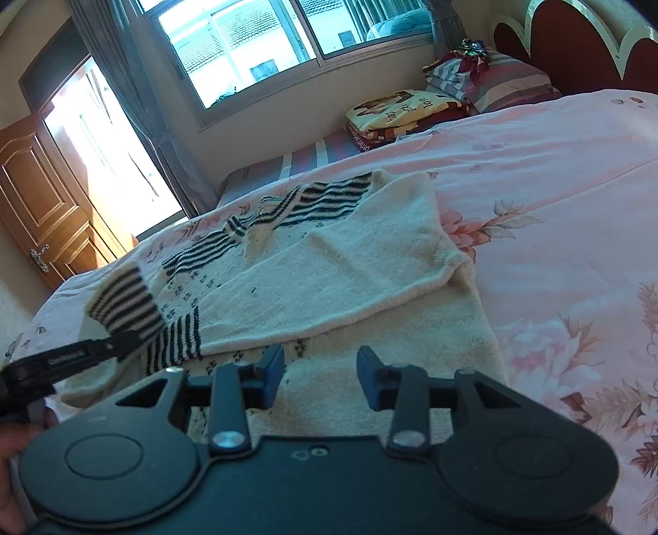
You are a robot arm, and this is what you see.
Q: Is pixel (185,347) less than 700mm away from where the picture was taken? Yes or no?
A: Yes
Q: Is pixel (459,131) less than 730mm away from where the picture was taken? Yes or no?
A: Yes
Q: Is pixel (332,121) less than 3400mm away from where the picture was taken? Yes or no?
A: Yes
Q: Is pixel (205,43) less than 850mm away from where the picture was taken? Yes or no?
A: No
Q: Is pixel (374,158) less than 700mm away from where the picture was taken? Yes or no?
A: Yes
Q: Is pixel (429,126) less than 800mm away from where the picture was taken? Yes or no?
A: No
